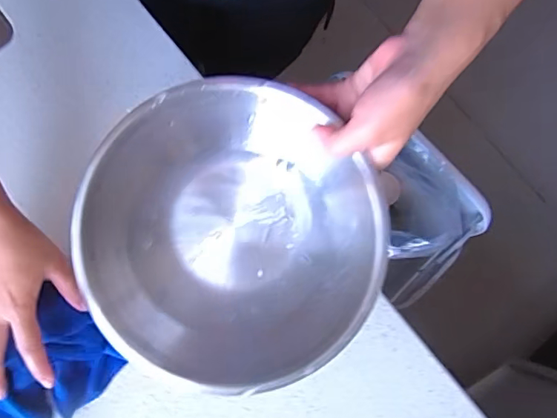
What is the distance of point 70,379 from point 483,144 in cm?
132.7

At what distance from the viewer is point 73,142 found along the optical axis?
1.638 feet

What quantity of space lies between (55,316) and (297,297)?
0.212 meters

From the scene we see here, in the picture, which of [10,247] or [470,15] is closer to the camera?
[470,15]

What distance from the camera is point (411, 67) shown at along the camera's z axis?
0.316 metres

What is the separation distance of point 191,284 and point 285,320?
0.271 ft

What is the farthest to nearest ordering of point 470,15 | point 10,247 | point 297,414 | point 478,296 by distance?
1. point 478,296
2. point 297,414
3. point 10,247
4. point 470,15

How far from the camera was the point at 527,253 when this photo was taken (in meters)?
1.367

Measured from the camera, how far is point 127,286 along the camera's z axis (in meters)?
0.392

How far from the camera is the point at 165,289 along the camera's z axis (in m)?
0.416

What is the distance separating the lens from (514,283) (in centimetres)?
133.8

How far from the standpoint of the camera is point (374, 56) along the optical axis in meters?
0.355

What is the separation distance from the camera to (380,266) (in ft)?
1.174

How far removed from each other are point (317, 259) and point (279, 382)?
10.0cm

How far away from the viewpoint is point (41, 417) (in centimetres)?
44.8

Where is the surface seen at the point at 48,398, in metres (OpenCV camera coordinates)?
(-0.210, 0.172, 0.452)

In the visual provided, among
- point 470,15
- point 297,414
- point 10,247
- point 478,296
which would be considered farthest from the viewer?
point 478,296

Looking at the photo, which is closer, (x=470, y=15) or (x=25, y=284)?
(x=470, y=15)

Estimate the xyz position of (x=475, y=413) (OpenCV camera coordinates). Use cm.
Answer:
(17.6, 18.5, 49.7)

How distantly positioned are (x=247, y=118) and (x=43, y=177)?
23.8cm

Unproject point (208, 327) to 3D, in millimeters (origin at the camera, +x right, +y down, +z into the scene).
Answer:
(-59, 98, 420)

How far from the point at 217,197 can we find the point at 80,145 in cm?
18.1

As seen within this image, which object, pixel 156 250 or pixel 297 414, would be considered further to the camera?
pixel 297 414
